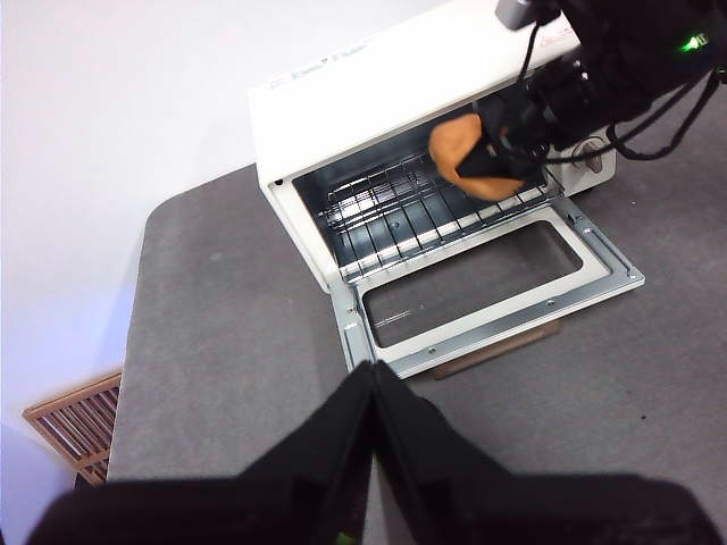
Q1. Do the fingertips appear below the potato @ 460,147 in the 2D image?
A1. Yes

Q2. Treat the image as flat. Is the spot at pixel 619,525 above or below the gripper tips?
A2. Below

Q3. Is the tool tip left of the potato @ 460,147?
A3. Yes

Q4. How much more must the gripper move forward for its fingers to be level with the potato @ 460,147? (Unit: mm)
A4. 393 mm

